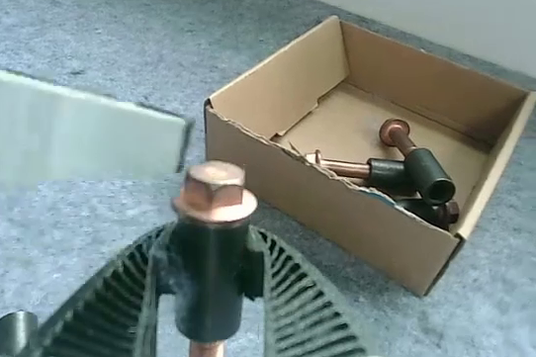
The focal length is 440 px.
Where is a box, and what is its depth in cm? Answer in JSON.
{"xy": [324, 92], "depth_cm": 34.3}
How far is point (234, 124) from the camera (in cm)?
24.9
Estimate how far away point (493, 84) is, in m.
0.30
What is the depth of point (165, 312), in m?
0.22
